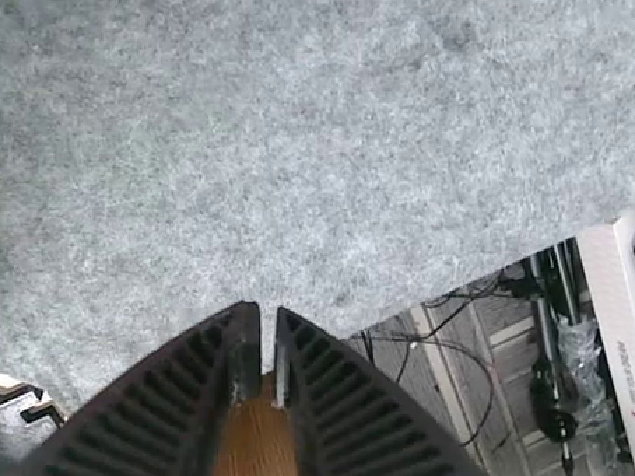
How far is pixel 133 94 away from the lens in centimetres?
22.5

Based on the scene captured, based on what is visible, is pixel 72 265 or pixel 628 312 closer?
pixel 72 265

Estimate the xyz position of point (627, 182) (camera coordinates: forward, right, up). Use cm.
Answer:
(28.3, 13.4, 2.4)

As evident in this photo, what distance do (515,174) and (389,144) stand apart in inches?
2.26

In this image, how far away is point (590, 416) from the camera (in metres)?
1.209

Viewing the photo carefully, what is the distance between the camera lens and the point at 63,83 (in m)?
0.218

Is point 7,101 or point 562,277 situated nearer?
point 7,101

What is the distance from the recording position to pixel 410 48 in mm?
241

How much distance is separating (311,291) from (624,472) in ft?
4.241

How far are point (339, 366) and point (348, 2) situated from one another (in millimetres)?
162

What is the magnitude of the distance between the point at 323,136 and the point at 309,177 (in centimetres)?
1.7

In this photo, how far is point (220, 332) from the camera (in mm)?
121

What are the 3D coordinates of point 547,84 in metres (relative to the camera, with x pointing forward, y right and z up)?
(0.259, 0.092, 0.062)

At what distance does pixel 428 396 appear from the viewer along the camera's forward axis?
121.1 cm

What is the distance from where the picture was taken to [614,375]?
1164mm

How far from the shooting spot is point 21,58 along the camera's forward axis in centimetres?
21.2

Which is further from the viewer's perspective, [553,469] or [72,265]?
[553,469]
